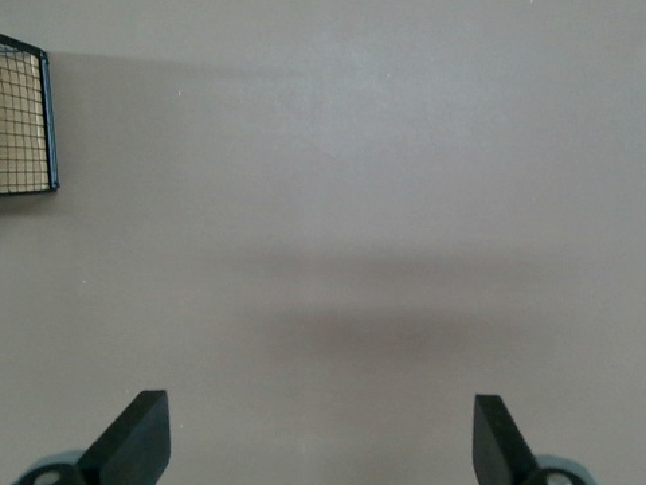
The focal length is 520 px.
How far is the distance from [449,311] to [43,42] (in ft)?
1.78

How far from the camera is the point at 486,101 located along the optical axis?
1.798 ft

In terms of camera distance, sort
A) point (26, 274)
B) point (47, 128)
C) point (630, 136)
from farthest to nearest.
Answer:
point (26, 274)
point (47, 128)
point (630, 136)

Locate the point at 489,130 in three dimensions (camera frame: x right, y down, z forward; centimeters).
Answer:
(18.2, -12.2, 55.3)

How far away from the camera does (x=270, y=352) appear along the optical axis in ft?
2.02

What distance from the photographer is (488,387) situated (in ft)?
1.97

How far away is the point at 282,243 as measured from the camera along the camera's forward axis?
594 millimetres

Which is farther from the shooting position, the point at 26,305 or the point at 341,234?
the point at 26,305

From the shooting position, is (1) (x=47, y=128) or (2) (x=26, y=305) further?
(2) (x=26, y=305)

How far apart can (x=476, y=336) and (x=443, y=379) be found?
0.207ft

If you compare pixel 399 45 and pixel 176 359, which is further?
pixel 176 359

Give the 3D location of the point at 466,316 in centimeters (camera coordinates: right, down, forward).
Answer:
(16.4, 8.4, 58.8)

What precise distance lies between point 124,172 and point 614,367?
0.60 meters

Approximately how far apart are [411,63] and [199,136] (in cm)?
24.7

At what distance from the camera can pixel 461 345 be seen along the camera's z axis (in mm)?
594

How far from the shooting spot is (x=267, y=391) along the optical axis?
62.4cm

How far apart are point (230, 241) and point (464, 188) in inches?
10.60

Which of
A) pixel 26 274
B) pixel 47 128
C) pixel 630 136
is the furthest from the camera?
pixel 26 274

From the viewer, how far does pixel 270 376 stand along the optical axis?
621mm

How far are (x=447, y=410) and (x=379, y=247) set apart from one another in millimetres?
209

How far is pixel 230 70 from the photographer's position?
0.57 meters

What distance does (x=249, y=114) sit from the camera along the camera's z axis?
1.885 feet

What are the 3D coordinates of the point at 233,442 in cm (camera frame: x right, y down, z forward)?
(-10.6, 23.8, 63.8)
